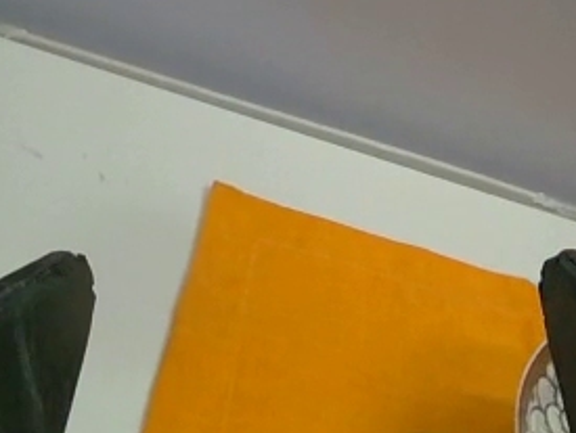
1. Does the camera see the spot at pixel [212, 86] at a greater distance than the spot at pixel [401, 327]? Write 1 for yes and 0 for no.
1
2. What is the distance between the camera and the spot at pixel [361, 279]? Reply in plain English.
64.9 centimetres from the camera.
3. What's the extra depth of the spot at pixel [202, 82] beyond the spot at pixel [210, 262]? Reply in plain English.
Estimated 17.2 centimetres.
